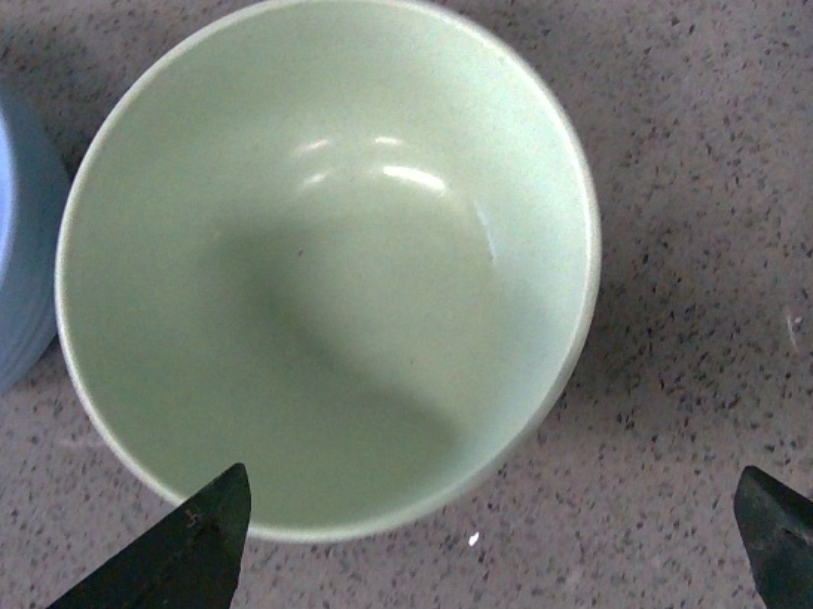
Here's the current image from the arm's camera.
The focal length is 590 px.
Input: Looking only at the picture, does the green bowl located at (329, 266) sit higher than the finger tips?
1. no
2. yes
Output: 2
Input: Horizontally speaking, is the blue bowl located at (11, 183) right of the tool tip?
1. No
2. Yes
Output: 1
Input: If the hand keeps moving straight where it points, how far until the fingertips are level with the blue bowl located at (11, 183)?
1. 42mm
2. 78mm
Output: 2
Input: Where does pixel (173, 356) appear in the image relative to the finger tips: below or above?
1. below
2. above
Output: 2
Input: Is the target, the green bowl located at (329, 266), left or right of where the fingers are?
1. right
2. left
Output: 2
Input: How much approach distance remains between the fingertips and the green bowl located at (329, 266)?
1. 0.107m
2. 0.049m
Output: 1
